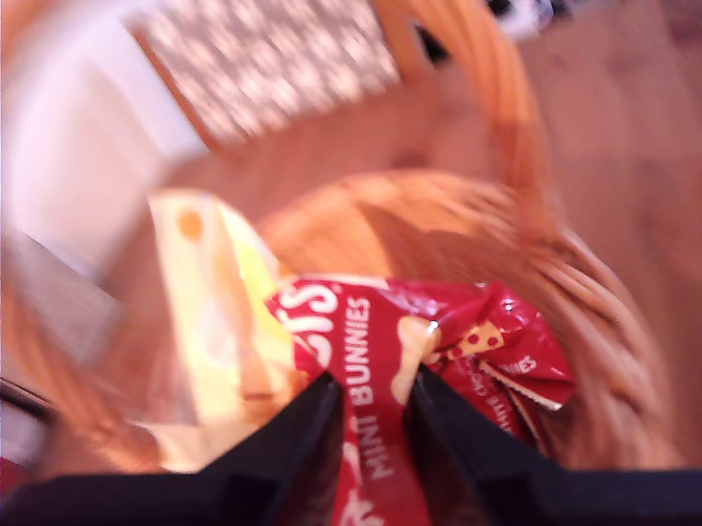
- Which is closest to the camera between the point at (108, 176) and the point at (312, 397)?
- The point at (312, 397)
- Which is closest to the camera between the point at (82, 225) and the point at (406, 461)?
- The point at (406, 461)
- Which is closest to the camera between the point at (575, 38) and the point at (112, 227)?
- The point at (575, 38)
